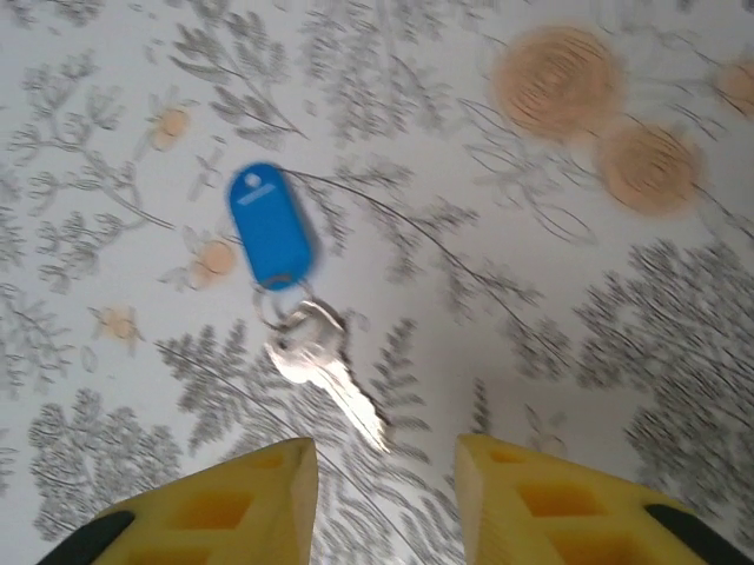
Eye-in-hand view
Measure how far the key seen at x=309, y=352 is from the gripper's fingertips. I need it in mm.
About 65 millimeters.

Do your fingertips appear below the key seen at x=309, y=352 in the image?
Yes.

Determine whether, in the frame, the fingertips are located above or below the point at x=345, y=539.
Above.

